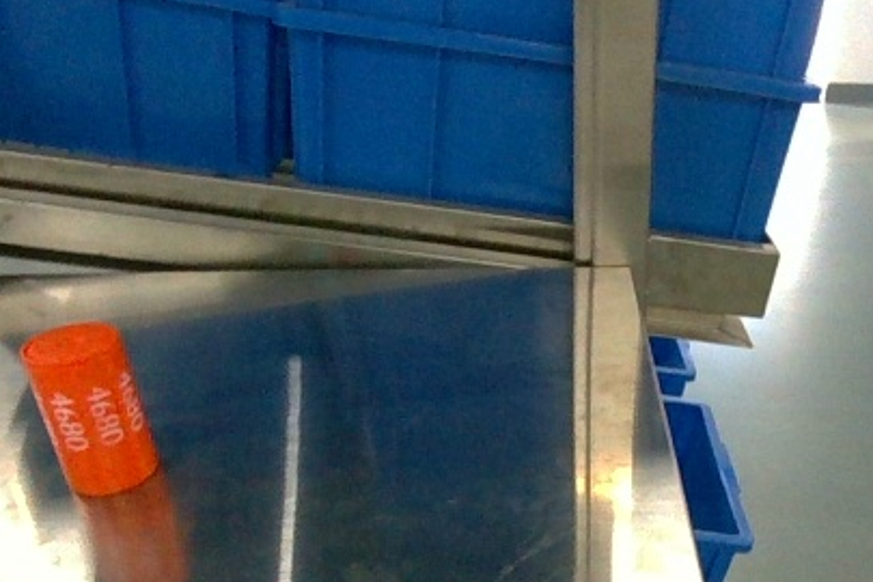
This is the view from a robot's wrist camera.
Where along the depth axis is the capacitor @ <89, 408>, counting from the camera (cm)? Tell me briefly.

The depth of the capacitor @ <89, 408> is 44.6cm.

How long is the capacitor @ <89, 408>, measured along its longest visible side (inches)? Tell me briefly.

The actual length of the capacitor @ <89, 408> is close to 3.7in.

